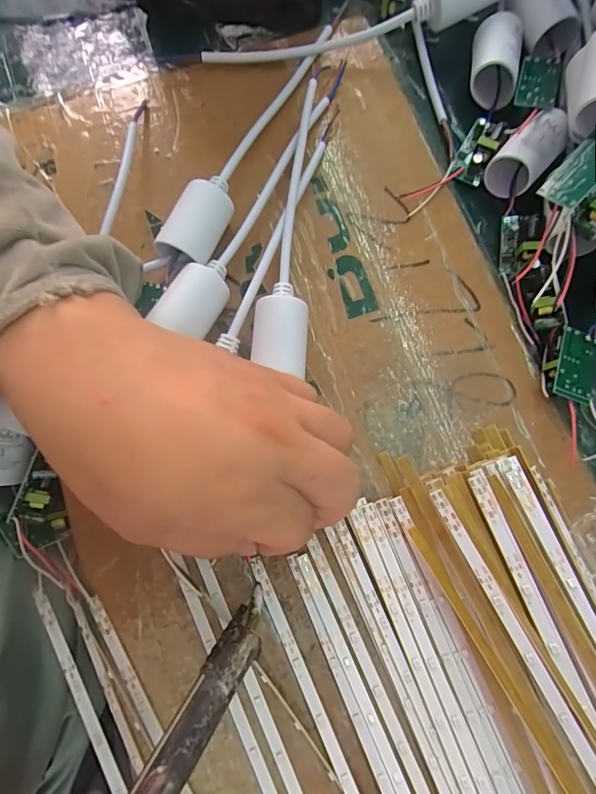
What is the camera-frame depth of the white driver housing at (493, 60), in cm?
24.9
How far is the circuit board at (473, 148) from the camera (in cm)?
24.4
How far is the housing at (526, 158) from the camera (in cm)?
23.7
